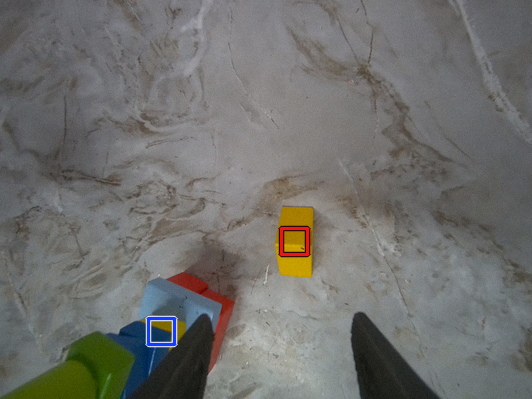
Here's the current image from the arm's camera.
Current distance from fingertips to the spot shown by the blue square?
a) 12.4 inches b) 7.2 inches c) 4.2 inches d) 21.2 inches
c

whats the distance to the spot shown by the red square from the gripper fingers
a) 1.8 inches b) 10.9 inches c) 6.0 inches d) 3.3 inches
d

